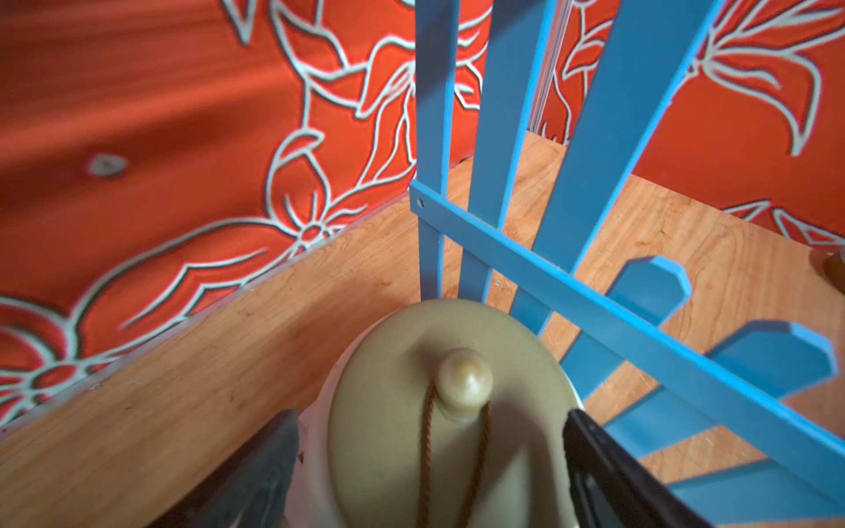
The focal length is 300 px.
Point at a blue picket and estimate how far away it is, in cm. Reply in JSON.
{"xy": [647, 57], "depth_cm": 8.0}
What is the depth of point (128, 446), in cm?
20.9
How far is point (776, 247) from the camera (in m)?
0.36
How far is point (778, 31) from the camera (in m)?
0.35
